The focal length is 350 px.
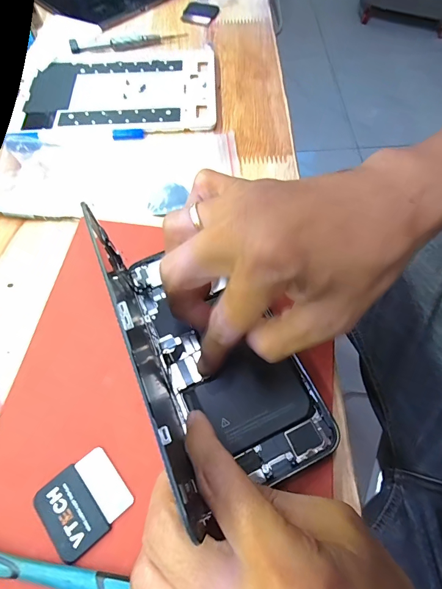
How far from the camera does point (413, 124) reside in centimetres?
143.3

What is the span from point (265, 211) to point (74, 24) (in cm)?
37.4

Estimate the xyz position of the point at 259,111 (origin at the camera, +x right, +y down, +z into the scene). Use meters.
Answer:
(0.038, -0.177, 0.341)

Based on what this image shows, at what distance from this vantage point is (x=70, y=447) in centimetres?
20.1

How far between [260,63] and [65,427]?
1.282 feet

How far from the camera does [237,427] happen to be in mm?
198

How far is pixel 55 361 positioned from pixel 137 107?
25.3 centimetres

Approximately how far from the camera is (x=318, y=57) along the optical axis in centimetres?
146.9

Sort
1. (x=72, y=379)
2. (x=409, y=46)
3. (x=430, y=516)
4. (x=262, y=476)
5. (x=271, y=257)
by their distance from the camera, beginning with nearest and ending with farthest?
(x=271, y=257) → (x=262, y=476) → (x=72, y=379) → (x=430, y=516) → (x=409, y=46)

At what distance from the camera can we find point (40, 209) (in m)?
0.284

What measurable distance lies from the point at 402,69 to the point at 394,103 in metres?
0.134

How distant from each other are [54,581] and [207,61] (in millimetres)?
436

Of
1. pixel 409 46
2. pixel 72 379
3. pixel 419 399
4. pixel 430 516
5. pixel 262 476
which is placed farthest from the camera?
pixel 409 46

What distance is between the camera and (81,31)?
14.71 inches

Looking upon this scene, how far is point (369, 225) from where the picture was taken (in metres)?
0.155

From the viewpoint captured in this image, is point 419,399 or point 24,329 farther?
point 419,399

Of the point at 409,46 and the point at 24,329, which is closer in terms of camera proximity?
the point at 24,329

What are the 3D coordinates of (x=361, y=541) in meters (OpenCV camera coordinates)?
(0.055, 0.097, 0.138)

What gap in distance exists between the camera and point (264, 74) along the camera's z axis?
364 mm

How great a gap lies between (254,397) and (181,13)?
0.449 metres

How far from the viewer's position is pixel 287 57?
4.820 ft

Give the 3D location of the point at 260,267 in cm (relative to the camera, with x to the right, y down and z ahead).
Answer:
(1.6, -1.1, 14.7)

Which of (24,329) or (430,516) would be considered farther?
(430,516)
